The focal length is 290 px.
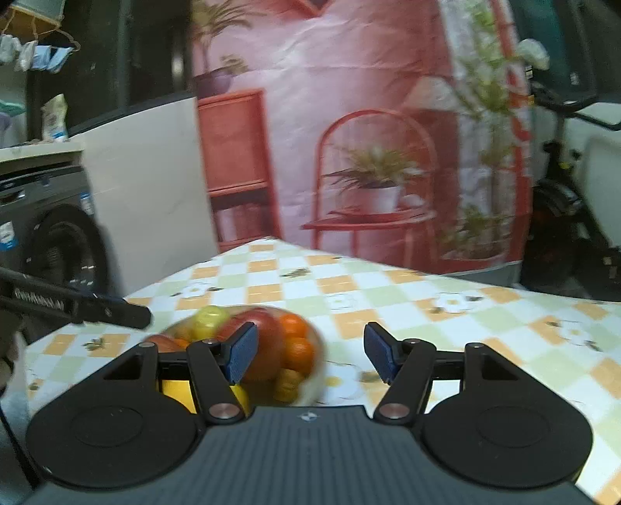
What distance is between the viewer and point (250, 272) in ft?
1.643

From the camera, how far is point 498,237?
0.986 m

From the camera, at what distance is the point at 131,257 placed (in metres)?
1.166

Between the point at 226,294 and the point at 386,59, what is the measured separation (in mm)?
823

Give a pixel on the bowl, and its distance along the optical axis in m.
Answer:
(316, 373), 0.234 m

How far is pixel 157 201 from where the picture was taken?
109.9cm

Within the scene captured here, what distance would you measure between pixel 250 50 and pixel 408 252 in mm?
828

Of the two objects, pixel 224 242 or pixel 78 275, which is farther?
pixel 78 275

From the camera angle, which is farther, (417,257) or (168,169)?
(168,169)

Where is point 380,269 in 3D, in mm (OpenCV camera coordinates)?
(119, 21, 473)

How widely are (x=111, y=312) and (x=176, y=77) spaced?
1.325 metres

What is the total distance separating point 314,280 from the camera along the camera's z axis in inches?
17.83

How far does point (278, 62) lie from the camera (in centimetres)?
70.8

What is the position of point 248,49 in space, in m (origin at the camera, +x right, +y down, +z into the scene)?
(-0.179, -0.607, 0.681)

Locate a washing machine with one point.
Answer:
[58,249]

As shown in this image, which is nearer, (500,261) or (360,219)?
(360,219)

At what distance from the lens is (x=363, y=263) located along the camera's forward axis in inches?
19.81

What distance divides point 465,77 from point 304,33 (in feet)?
1.862

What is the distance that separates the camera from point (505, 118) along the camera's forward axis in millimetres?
823
